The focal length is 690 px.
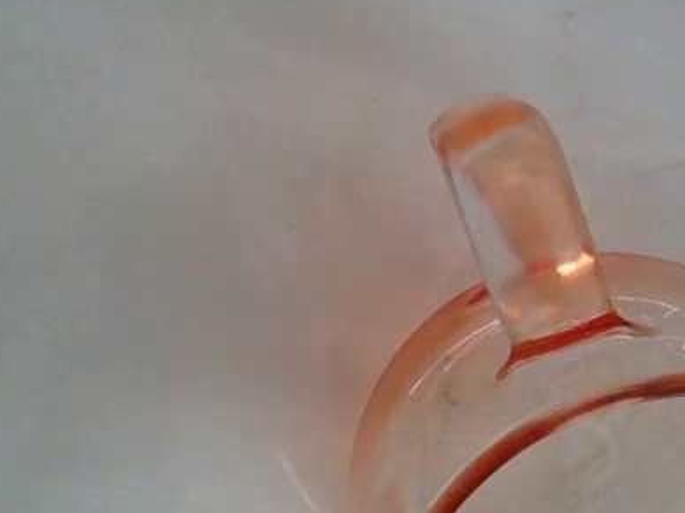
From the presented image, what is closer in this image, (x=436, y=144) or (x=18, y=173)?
(x=18, y=173)

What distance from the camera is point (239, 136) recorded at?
0.495 feet

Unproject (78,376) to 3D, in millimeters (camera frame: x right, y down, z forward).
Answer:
(-55, 25, 145)

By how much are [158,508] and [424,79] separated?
11.3 centimetres

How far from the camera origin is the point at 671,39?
176mm

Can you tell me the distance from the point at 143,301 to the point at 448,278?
69 mm

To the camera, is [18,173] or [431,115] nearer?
[18,173]

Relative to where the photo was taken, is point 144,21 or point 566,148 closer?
point 144,21

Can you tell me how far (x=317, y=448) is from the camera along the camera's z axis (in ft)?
0.517

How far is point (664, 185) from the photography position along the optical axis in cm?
17.7

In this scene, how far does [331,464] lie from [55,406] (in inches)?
2.41

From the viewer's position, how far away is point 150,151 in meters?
0.147

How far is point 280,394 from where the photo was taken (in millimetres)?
155

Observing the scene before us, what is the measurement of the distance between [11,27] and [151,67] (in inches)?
1.04

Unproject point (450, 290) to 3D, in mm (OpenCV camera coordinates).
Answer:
(26, 8, 163)

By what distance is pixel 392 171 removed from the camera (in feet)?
0.523

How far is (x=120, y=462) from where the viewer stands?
0.148 m

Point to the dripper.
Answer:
(663,492)
